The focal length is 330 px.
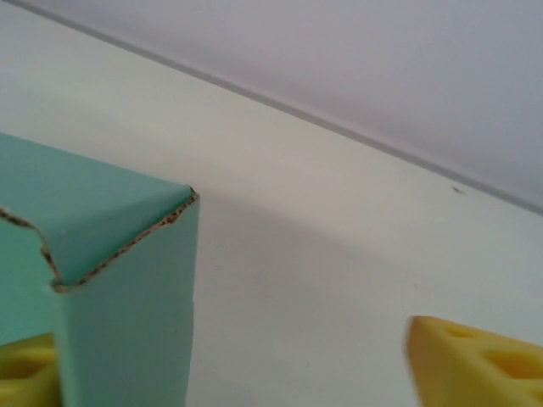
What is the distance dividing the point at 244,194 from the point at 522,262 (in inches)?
13.12

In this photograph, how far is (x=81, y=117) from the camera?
0.404 m

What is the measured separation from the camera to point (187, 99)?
0.467 meters

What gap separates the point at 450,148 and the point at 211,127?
348mm

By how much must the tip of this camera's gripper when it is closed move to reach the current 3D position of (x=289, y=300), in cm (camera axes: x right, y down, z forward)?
(1.4, 5.3, 20.8)

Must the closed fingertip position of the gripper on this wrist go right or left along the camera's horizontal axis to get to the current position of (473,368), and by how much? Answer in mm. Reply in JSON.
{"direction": "right", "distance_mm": 40}

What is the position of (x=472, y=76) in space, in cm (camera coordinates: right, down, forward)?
(25.1, -15.9, 41.4)

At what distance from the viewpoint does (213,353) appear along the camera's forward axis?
261 mm

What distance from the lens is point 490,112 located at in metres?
0.433

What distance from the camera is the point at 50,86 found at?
431 millimetres

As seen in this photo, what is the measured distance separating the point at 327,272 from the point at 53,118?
0.367 metres

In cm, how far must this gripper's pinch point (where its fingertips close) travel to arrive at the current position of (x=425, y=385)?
4.1

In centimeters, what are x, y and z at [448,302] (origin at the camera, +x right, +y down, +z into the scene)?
(17.7, 10.0, 33.2)

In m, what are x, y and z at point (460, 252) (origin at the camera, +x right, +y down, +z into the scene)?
(0.215, 0.057, 0.377)

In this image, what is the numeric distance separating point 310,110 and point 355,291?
306 mm

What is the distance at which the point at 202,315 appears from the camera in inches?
10.98

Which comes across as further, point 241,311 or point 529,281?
point 529,281

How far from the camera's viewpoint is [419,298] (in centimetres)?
32.8

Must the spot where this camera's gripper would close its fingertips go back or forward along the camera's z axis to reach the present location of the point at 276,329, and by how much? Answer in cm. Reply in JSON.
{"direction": "forward", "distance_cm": 18.9}

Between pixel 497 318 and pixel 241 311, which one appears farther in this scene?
pixel 497 318

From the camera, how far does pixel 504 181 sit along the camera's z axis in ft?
1.579

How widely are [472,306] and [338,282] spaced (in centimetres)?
14.2

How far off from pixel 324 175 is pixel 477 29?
0.792 ft

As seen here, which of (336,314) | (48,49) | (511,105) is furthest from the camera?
(48,49)

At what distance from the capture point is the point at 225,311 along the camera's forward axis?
0.284 meters

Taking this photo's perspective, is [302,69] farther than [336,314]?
Yes

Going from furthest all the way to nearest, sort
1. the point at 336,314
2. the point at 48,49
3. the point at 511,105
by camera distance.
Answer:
the point at 48,49
the point at 511,105
the point at 336,314
